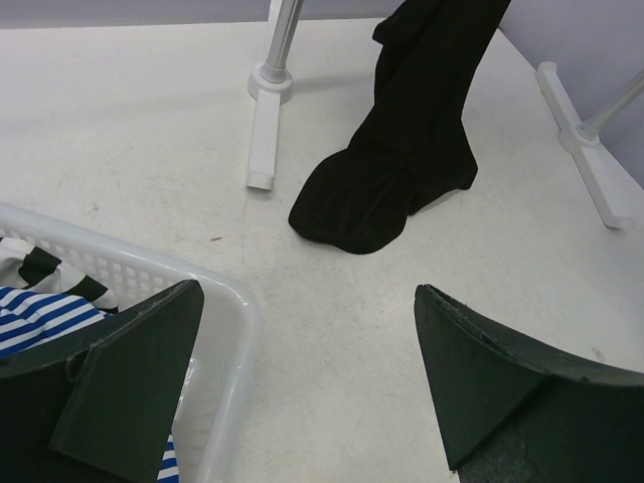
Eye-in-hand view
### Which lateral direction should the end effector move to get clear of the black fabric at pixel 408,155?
Left

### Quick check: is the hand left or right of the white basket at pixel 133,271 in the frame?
Right

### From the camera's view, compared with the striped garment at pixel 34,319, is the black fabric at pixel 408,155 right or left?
Right

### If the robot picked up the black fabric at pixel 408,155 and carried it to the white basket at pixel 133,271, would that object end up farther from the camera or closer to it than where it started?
Closer

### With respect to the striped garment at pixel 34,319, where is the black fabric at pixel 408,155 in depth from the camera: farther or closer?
Farther

